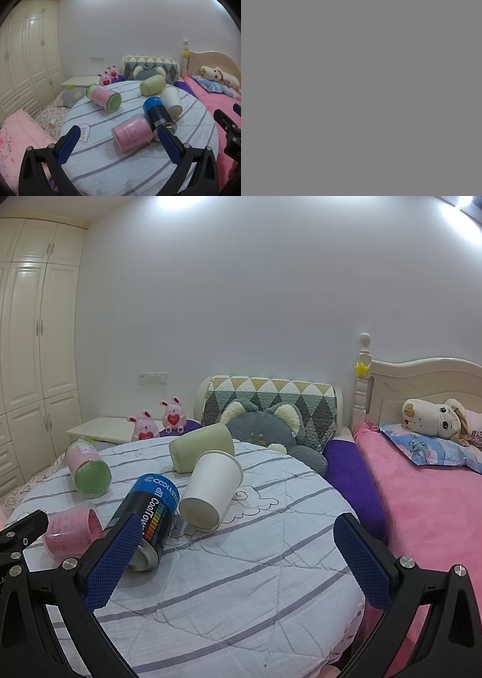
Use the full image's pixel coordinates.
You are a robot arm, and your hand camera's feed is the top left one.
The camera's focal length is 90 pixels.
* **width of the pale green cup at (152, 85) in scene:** 73mm
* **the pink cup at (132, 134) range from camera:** 159mm
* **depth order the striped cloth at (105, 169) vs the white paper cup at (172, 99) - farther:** the white paper cup
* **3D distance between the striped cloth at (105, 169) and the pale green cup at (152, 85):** 319mm
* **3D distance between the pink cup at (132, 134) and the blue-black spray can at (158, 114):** 75mm
